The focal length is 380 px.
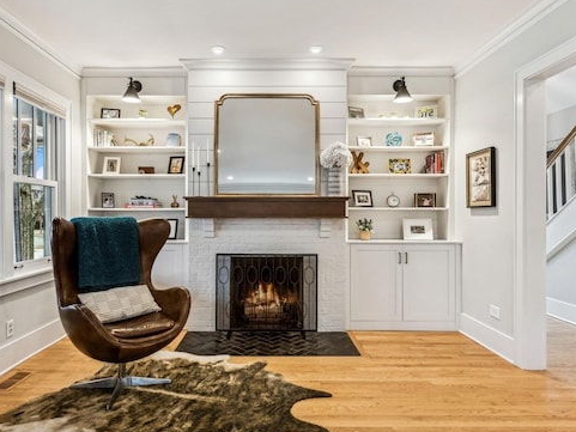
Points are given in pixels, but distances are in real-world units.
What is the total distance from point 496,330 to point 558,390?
0.73m

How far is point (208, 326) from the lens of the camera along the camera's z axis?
381cm

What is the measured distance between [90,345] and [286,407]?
1.23 metres

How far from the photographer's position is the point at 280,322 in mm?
3865

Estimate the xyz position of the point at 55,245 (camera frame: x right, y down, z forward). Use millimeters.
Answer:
(-1514, 195, 2397)

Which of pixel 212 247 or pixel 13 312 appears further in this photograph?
pixel 212 247

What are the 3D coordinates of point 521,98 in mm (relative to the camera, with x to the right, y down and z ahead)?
(1802, -912, 3087)

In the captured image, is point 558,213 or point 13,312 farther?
point 558,213

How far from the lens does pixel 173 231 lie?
13.3ft

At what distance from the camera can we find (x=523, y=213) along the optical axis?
307 centimetres

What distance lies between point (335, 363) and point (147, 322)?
1501 millimetres

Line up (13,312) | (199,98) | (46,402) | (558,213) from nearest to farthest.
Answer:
(46,402), (13,312), (199,98), (558,213)

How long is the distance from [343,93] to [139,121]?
2145 millimetres

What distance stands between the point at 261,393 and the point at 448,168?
2990 millimetres

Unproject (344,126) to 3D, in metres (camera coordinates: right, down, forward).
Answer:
(0.56, -0.91, 3.91)

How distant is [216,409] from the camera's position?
2.27 meters

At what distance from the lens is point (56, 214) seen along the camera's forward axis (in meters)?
3.55

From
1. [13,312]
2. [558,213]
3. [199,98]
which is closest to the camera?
[13,312]

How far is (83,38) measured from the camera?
10.5 feet

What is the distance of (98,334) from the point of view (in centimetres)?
215

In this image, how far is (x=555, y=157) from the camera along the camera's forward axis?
494 centimetres

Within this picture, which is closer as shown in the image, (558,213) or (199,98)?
(199,98)

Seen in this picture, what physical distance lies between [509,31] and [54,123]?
4.13 metres
